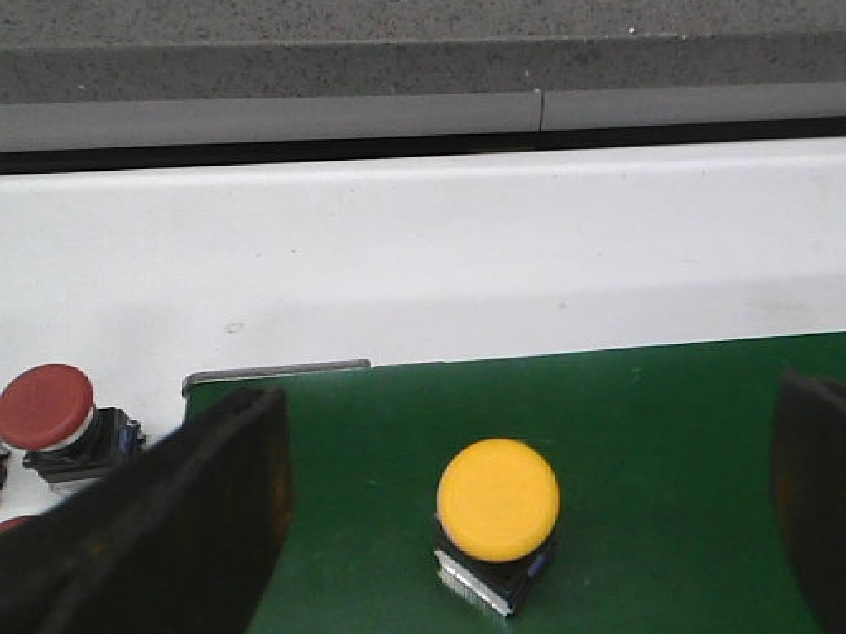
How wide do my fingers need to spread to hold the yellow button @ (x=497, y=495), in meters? 0.04 m
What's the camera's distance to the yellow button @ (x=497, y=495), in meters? 0.26 m
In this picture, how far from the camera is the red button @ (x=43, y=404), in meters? 0.33 m
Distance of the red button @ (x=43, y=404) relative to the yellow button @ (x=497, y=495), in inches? 8 in
